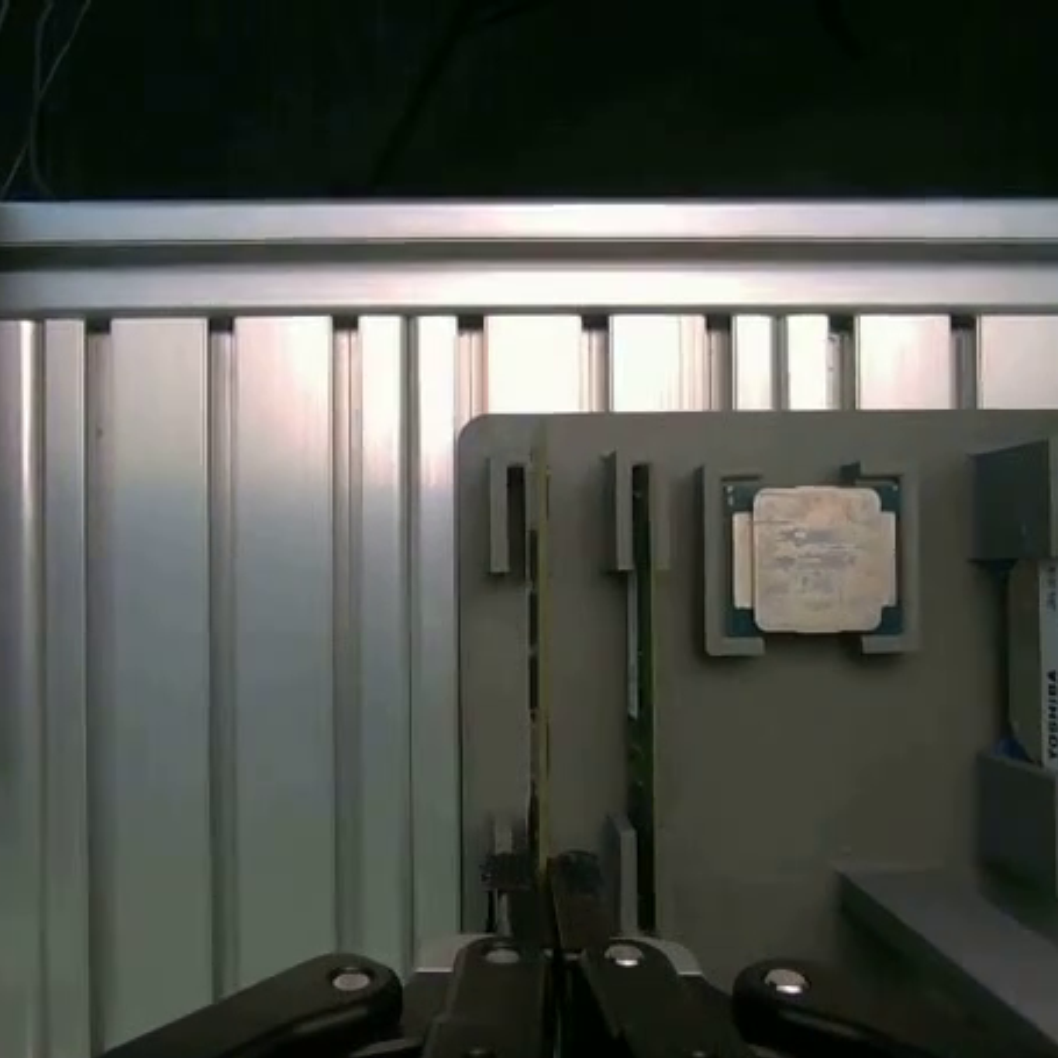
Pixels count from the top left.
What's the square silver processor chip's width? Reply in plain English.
It's about 0.048 m across.
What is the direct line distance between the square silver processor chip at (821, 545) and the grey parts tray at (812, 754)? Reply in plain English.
Somewhere around 0.066 m.
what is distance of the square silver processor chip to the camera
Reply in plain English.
Roughly 0.272 m from the viewpoint.
